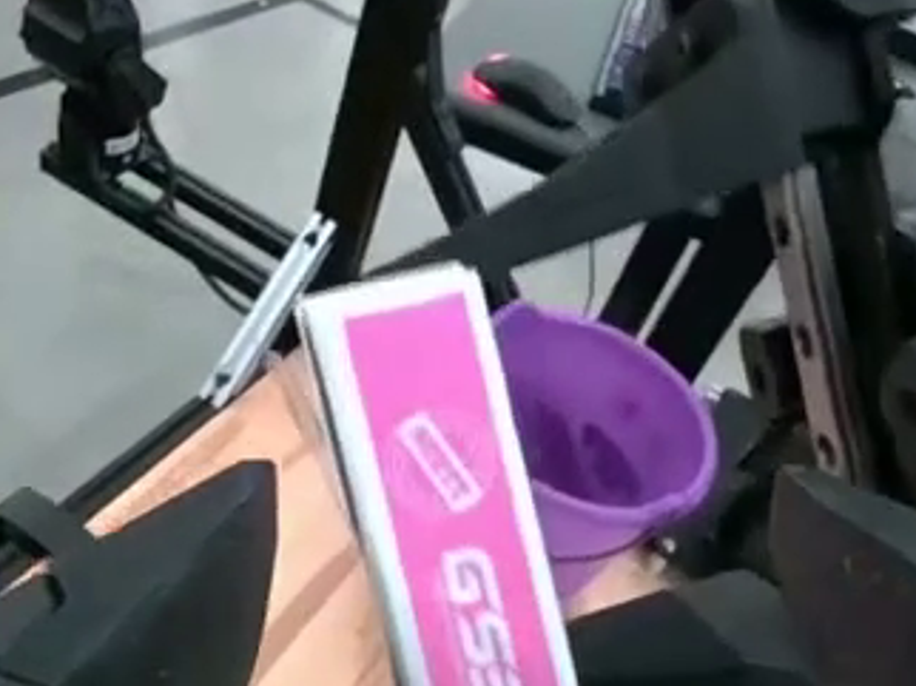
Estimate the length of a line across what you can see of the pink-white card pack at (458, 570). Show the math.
True size ≈ 1.8 cm
Endpoints: (375, 591), (541, 551)
Size in pixels = √((541 - 375)² + (591 - 551)²) = 171 px
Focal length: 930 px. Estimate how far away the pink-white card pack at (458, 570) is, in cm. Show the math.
Distance = focal length × true size / size in pixels = 930 × 1.8 / 171 = 9.8 cm
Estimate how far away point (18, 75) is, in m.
2.427
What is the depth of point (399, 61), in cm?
57.2
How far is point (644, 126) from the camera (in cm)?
14.6
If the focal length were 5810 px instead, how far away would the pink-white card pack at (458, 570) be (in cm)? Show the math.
Distance = focal length × true size / size in pixels = 5810 × 1.8 / 171 = 61.2 cm
